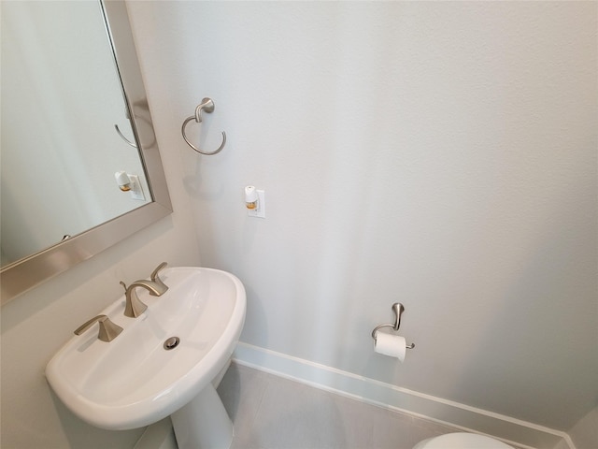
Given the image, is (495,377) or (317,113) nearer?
(317,113)

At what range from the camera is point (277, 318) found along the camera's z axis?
3.67 feet

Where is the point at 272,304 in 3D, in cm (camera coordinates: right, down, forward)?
(-13, 40, 109)

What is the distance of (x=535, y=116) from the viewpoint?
0.54 m

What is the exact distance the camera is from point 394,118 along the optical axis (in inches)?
24.6

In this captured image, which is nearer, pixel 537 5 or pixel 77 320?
pixel 537 5

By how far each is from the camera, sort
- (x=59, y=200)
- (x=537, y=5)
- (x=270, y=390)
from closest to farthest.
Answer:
(x=537, y=5) < (x=59, y=200) < (x=270, y=390)

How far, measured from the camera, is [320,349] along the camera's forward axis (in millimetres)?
1124

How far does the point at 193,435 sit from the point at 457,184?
1.34 m

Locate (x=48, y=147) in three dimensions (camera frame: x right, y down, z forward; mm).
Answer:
(-662, -204, 577)

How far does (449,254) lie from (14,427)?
4.15ft

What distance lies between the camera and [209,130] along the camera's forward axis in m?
0.80

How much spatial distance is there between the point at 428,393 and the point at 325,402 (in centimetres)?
51

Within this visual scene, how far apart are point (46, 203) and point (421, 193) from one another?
3.49 ft

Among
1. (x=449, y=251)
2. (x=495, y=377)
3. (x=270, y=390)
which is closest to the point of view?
(x=449, y=251)

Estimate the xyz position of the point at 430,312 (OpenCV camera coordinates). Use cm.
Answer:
(51, 35, 86)

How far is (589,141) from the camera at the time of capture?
0.54m

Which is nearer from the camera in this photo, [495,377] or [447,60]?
[447,60]

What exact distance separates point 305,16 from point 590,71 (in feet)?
2.24

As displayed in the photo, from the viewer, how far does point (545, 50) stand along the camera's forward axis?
1.62ft

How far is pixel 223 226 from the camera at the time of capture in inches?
38.5

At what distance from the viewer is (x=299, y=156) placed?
750mm

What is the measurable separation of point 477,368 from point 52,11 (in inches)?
70.8
